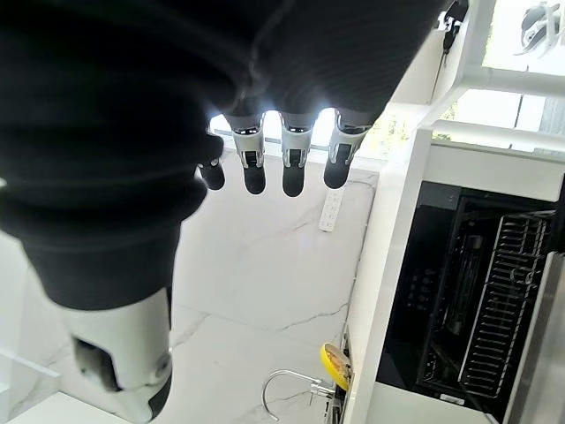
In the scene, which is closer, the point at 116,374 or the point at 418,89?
the point at 116,374

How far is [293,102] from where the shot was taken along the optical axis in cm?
8.6

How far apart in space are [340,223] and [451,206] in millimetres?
570

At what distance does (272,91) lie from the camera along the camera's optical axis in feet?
0.257

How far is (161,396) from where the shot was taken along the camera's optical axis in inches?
4.10

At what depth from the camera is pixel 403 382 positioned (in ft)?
2.386

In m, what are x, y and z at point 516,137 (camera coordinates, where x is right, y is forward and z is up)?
(0.877, 0.983, 0.318)

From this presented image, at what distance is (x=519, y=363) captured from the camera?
39.9cm

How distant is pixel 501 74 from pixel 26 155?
0.896 metres

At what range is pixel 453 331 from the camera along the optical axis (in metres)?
0.705

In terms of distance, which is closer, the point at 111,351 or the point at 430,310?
the point at 111,351

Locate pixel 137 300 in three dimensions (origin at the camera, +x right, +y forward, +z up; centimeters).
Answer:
(-3.0, 6.3, -1.7)

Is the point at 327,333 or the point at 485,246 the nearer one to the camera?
the point at 485,246

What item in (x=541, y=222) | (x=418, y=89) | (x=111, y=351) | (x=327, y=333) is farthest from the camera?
(x=327, y=333)

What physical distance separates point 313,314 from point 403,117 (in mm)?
899

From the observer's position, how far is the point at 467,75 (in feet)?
2.115

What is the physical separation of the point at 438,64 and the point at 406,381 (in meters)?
0.875

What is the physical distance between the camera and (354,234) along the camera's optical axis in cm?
123.3

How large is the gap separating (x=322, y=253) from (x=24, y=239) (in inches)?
49.55

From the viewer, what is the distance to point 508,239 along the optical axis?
0.673m

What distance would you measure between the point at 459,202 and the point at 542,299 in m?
0.352

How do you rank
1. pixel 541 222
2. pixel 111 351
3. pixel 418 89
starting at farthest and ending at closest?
1. pixel 418 89
2. pixel 541 222
3. pixel 111 351

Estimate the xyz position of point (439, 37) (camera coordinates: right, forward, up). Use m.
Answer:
(0.476, 0.779, 0.533)
